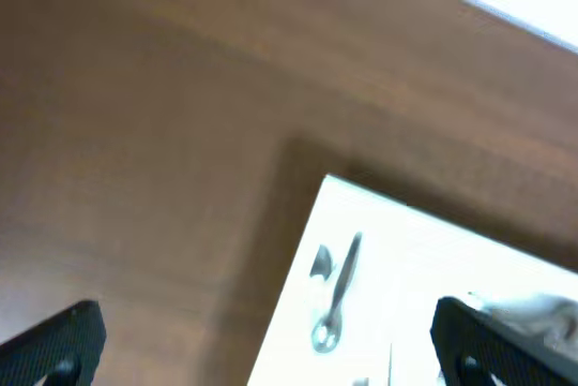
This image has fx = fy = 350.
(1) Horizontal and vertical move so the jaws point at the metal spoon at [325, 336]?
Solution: right 2.3 inches, down 8.7 inches
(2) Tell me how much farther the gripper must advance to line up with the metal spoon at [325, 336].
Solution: 7.5 inches
